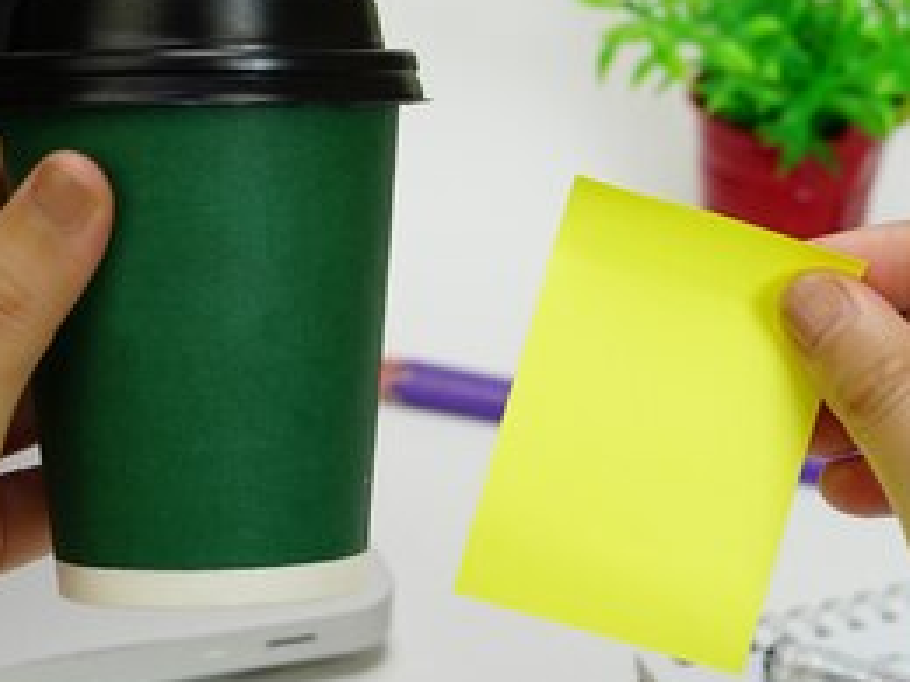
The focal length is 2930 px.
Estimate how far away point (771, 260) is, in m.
0.579
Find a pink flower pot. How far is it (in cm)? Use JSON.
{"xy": [792, 190], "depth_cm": 89.0}
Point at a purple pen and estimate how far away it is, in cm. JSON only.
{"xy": [474, 396], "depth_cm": 84.7}
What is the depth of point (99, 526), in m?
0.573
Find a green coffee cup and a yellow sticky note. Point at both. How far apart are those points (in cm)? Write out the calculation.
Green coffee cup: pixel (215, 278), depth: about 55.2 cm
Yellow sticky note: pixel (649, 431), depth: about 58.6 cm
Gap across the image: about 9.0 cm
Depth gap = 58.6 - 55.2 = 3.4 cm
Straight-line distance = sqrt(gap across the image^2 + depth gap^2) = sqrt(9.0^2 + 3.4^2) = 9.6 cm
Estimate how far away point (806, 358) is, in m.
0.576
